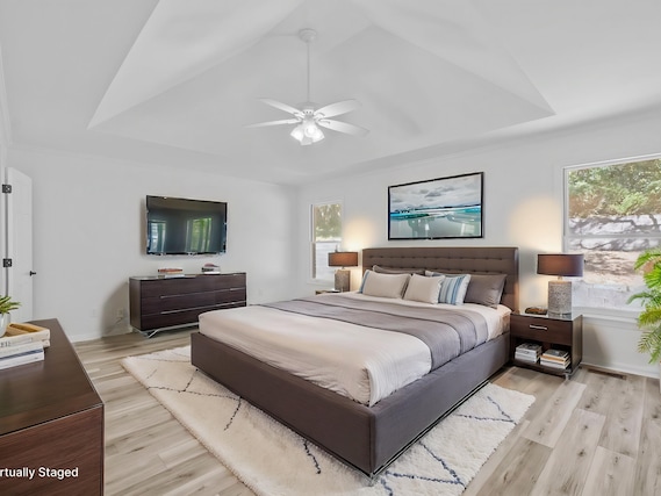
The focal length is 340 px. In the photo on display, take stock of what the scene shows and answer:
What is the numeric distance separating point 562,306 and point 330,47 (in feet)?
11.5

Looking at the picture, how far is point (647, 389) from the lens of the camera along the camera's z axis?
2893 mm

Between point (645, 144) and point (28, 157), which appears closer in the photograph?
point (645, 144)

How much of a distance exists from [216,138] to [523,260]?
416cm

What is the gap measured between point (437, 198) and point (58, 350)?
14.4 ft

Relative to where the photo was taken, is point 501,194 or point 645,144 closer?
point 645,144

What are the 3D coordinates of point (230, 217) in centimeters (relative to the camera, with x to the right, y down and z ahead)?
(-178, -54, 616)

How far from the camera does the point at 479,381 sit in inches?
114

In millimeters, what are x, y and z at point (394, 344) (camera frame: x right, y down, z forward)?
(426, 636, 2221)

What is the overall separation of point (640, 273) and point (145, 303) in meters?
5.81

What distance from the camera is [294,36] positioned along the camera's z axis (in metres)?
3.15

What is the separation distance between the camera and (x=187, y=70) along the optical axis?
325 cm

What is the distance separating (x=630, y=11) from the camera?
6.68 feet

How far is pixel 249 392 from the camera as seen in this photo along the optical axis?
2677 millimetres

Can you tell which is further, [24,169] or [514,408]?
[24,169]

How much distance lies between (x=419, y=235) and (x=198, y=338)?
10.7 ft

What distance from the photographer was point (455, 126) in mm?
3867

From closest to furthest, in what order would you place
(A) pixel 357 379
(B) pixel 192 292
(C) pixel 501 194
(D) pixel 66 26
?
(A) pixel 357 379 < (D) pixel 66 26 < (C) pixel 501 194 < (B) pixel 192 292

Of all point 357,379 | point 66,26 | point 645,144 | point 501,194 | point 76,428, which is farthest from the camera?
point 501,194

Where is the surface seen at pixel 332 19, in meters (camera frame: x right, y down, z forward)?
(0.03, -1.99, 2.94)

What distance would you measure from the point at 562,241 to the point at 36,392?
175 inches

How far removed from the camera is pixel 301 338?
2.46 metres

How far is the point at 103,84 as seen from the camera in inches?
114
